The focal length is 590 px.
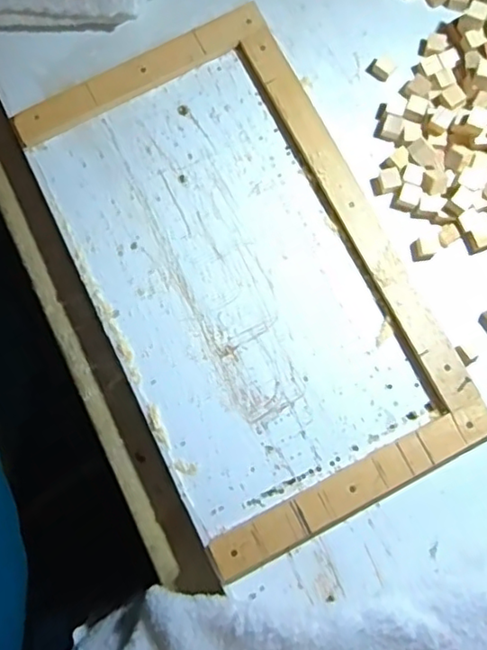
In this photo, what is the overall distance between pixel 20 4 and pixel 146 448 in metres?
0.26

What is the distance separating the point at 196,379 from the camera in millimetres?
318

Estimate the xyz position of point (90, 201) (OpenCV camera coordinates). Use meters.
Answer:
(-0.086, -0.069, 0.330)

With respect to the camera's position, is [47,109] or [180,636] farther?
[47,109]

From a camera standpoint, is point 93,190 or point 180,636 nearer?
point 180,636

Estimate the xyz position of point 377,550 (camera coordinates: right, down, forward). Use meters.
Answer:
(0.066, 0.110, 0.304)

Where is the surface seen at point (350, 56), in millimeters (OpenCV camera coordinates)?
(62, -156, 329)

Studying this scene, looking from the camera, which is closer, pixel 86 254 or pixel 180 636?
pixel 180 636

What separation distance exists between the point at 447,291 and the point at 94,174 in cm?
20.6

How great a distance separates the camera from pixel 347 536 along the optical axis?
306 millimetres

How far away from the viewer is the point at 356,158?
0.32 meters

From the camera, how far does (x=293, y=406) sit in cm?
31.3

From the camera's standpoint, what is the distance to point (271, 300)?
12.56 inches

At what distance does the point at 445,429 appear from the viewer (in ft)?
0.99

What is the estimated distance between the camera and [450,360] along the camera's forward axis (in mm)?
303

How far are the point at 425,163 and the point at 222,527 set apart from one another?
0.22 m

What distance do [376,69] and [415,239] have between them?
3.98 inches

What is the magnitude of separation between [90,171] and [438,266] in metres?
0.20

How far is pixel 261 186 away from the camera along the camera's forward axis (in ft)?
1.06

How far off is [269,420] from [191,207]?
4.84 inches

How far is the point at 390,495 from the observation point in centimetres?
30.7
